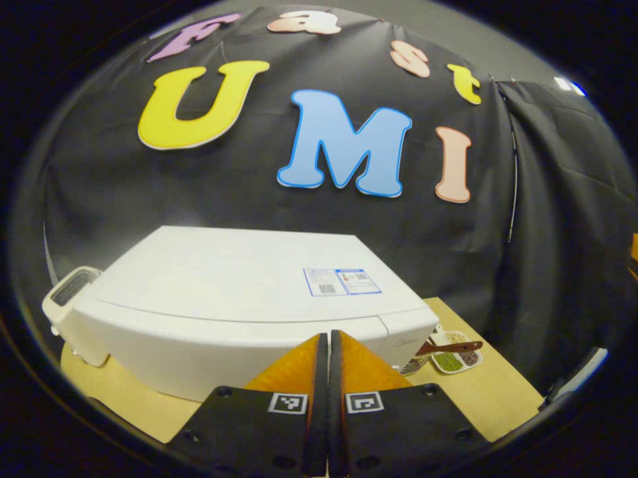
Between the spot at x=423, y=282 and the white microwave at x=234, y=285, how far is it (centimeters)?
~66.2 centimeters
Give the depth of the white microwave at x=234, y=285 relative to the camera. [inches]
~9.2 inches
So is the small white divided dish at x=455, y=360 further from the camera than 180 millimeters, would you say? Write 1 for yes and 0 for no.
1
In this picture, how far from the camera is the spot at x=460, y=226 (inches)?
~25.5 inches
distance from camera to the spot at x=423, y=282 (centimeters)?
~68.2 centimeters
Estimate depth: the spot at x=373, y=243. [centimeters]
~63.2 centimeters
